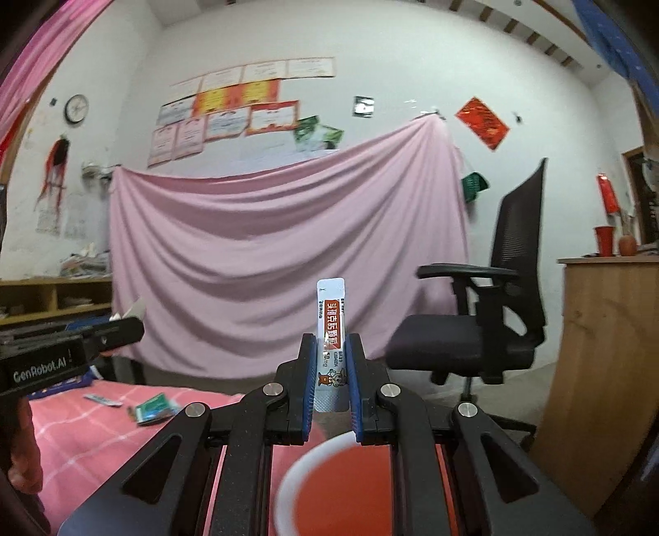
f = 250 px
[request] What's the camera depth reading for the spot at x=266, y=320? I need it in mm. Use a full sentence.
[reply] In this image, the depth of the spot at x=266, y=320 is roughly 1041 mm.
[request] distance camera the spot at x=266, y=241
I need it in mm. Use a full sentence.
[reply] The spot at x=266, y=241 sits 1068 mm from the camera.
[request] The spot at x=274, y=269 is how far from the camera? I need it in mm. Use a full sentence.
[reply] The picture puts the spot at x=274, y=269 at a depth of 1038 mm.
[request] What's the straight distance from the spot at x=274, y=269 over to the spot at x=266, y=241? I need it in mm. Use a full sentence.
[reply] The actual distance between the spot at x=274, y=269 and the spot at x=266, y=241 is close to 131 mm.
